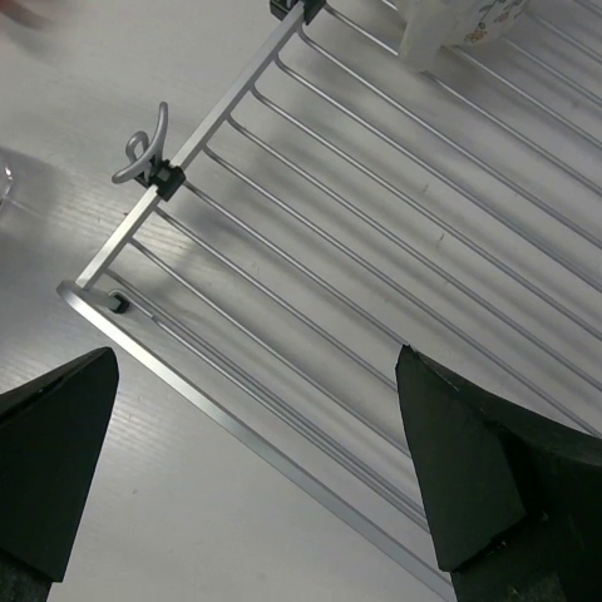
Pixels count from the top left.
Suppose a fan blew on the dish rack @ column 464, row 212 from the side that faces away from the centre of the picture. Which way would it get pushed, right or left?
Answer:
left
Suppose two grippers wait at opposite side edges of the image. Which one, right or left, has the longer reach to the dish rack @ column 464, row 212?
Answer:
left
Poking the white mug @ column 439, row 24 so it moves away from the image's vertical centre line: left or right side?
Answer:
left
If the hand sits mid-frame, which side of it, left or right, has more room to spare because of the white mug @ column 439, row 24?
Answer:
left
